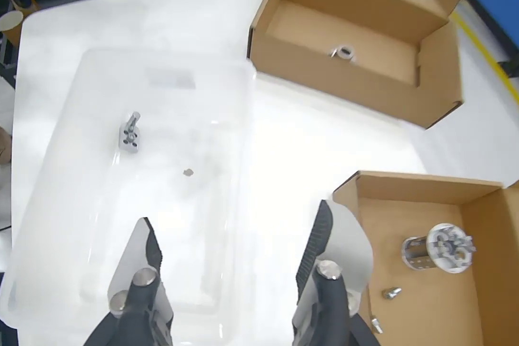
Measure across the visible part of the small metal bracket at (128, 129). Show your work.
Physical span ~ 4.9 cm
Edges: (128, 151), (129, 117)
Span in the image = sqrt((129 - 128)**2 + (151 - 117)**2) = 34 px
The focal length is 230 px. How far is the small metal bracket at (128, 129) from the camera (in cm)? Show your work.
Depth = focal length * physical span / span in the image = 230 * 4.9 / 34 = 33.1 cm
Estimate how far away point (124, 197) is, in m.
0.299
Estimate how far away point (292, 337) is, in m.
0.268
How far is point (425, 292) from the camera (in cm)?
28.7
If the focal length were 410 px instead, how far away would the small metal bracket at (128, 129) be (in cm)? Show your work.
Depth = focal length * physical span / span in the image = 410 * 4.9 / 34 = 59.1 cm
